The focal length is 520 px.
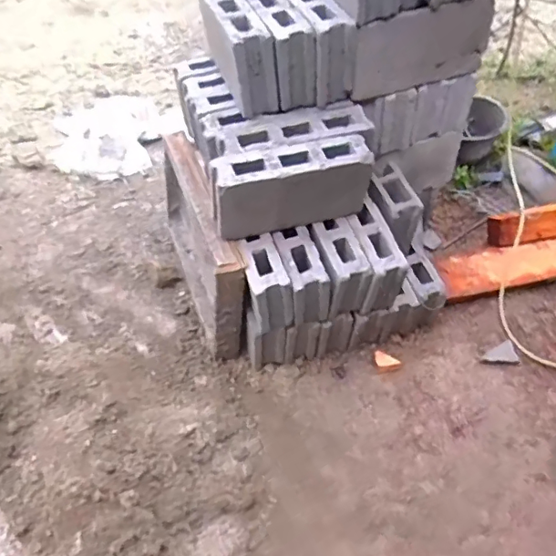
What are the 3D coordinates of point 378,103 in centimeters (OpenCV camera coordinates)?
(27.6, -47.9, 142.0)

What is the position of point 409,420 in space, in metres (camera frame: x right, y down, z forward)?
(0.386, 0.418, 1.518)

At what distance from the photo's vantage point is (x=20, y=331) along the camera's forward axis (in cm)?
159.5

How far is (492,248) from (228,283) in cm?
103.4

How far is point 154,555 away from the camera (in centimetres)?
118.7

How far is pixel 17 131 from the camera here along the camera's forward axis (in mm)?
2555

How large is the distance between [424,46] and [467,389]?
987mm

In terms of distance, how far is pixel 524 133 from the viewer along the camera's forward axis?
2.071m

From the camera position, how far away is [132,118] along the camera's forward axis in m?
2.493

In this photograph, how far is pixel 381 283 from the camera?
4.399 ft

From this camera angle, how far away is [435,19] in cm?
131.1

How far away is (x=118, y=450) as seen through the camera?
4.241 ft

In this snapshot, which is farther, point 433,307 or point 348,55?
point 433,307

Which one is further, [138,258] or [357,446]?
[138,258]

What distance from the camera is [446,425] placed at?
4.979 feet

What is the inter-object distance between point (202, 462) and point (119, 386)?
0.316 metres

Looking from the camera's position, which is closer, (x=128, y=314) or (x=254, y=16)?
(x=254, y=16)

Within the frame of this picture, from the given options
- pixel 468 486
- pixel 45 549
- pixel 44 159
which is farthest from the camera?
pixel 44 159

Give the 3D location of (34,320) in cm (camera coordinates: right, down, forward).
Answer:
(-77.9, 13.5, 165.4)

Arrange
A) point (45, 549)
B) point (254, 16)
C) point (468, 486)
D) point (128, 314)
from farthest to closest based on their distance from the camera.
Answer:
point (128, 314) > point (468, 486) > point (254, 16) > point (45, 549)

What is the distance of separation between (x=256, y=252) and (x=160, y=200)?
0.907 m

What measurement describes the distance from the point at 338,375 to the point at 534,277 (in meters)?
0.781

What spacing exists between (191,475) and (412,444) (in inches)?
24.48
